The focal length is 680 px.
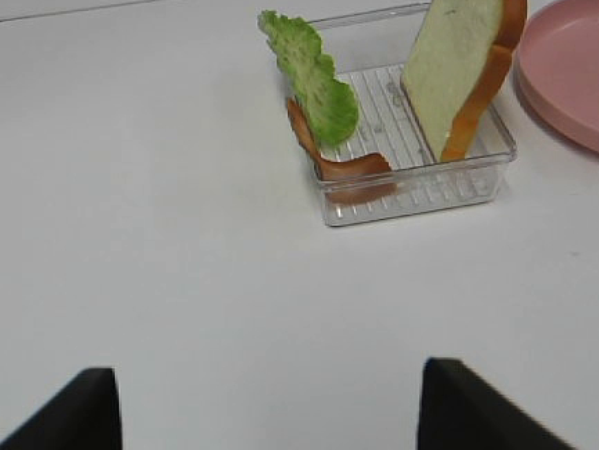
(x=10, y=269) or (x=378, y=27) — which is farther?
(x=378, y=27)

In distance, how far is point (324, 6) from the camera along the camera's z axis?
671 mm

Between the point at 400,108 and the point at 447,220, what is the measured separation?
0.124 meters

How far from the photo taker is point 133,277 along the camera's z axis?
1.500 ft

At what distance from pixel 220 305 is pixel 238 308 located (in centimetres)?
1.2

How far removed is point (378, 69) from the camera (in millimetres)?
599

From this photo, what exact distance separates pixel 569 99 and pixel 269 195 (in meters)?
0.249

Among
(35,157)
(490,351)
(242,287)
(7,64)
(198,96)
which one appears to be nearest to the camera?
(490,351)

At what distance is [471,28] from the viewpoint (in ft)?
1.532

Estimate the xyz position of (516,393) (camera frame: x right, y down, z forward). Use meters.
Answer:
(0.122, 0.095, 0.393)

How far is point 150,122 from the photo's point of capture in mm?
565

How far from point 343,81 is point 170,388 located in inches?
12.32

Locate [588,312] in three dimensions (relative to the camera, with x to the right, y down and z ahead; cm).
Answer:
(17.6, 5.3, 42.9)

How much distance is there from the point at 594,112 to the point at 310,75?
21.8 cm

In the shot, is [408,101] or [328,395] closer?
[328,395]

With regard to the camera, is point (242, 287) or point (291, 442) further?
point (242, 287)

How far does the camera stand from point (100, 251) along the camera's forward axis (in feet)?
1.555

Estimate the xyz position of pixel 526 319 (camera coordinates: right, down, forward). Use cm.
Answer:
(13.8, 5.8, 42.6)

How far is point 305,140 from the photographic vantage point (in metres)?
0.464

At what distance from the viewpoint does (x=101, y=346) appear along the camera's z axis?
422 millimetres

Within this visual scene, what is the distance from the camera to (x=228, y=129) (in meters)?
0.555

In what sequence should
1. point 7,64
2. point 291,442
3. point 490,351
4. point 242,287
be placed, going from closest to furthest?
point 291,442 → point 490,351 → point 242,287 → point 7,64

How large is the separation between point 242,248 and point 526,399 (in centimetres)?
20.2
